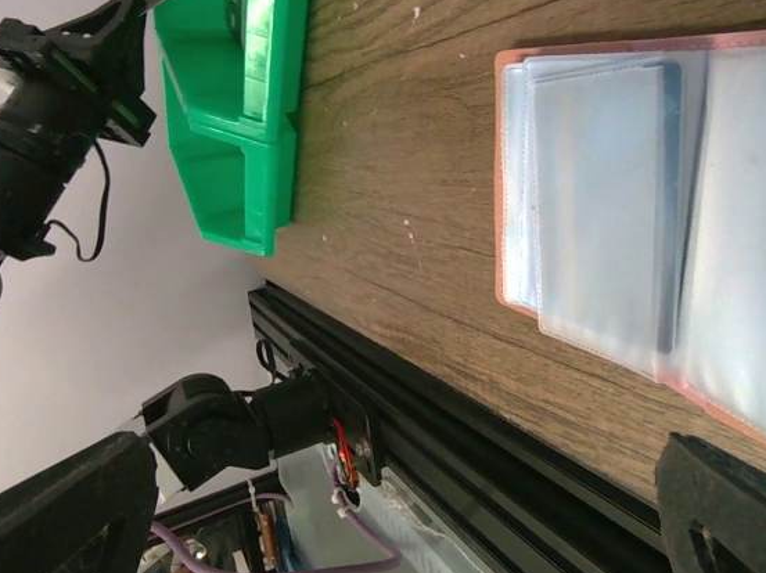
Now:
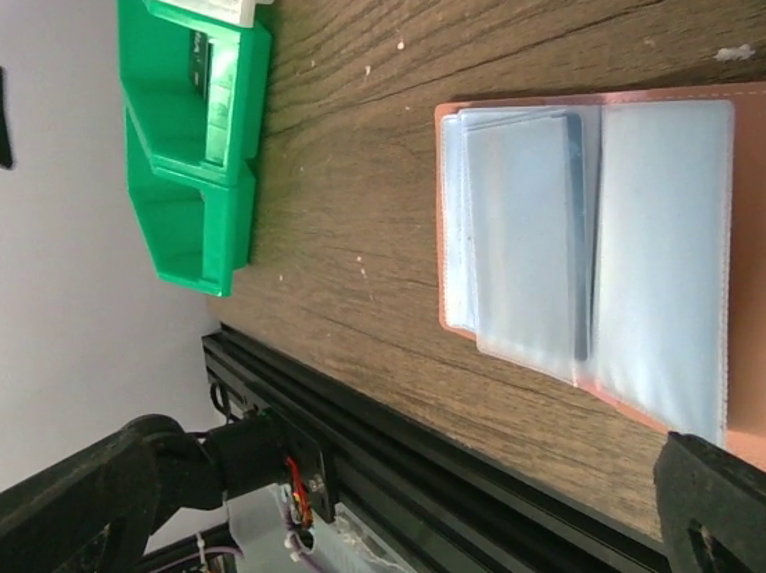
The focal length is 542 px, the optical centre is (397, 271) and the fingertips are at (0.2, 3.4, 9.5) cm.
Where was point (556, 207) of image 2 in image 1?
[642, 177]
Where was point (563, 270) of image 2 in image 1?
[647, 250]
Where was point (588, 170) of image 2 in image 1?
[686, 133]
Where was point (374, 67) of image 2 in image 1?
[424, 8]
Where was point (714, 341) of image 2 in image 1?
out of view
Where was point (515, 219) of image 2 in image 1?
[590, 188]
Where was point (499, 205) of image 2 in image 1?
[570, 171]
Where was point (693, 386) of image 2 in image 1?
out of view
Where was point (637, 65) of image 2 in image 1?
out of view
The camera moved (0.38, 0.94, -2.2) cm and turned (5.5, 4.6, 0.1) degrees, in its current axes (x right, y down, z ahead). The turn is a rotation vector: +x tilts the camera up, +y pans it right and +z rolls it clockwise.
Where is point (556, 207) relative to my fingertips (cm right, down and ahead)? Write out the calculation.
In image 1: (642, 177)
Lens distortion: small
With the camera's turn undone = (642, 177) rotated by (-5.5, -4.6, -0.1) degrees = (589, 232)
Disparity in x = 589 - 556 = 33 px
Pixels from centre = 589 - 397 = 192 px
Depth = (focal length * move right - pixels from centre * move ahead) / disparity = (542 * 0.38 - 192 * (-2.2)) / 33 = (205.96 - (-422.4)) / 33 = 628.36 / 33 = 19.0 cm
Right of the camera = (x - centre x) * depth / focal length = (556 - 397) * 19.0 / 542 = 5.6 cm
Down from the camera = (y - centre y) * depth / focal length = (207 - 271) * 19.0 / 542 = -2.2 cm
Offset = (right, down, depth) - fingertips = (5.6, -2.2, 19.0) - (0.2, 3.4, 9.5) = (5.4, -5.6, 9.5) cm
Between the fingers? no
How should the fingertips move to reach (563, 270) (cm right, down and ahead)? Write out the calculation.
In image 1: (647, 250)
Lens distortion: small
With the camera's turn undone = (647, 250) rotated by (-5.5, -4.6, -0.1) degrees = (596, 302)
Disparity in x = 596 - 563 = 33 px
Pixels from centre = 596 - 397 = 199 px
Depth = (focal length * move right - pixels from centre * move ahead) / disparity = (542 * 0.38 - 199 * (-2.2)) / 33 = (205.96 - (-437.8)) / 33 = 643.76 / 33 = 19.5 cm
Right of the camera = (x - centre x) * depth / focal length = (563 - 397) * 19.5 / 542 = 6.0 cm
Down from the camera = (y - centre y) * depth / focal length = (270 - 271) * 19.5 / 542 = 0.0 cm
Offset = (right, down, depth) - fingertips = (6.0, 0.0, 19.5) - (0.2, 3.4, 9.5) = (5.8, -3.4, 10.0) cm
Between the fingers? no
